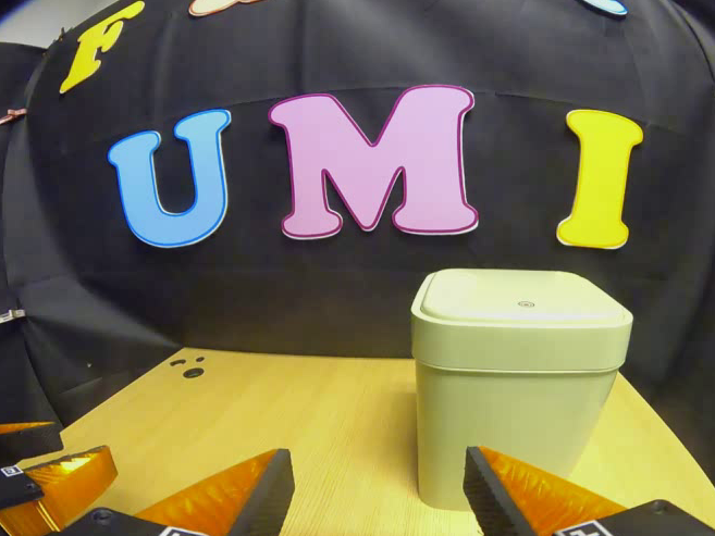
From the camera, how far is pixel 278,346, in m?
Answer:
0.774
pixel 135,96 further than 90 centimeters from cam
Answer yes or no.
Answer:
No.
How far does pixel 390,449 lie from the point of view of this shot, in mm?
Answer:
436
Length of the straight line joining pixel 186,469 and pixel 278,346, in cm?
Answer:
40.6
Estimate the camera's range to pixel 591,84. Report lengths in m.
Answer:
0.433
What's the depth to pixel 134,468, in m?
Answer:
0.382
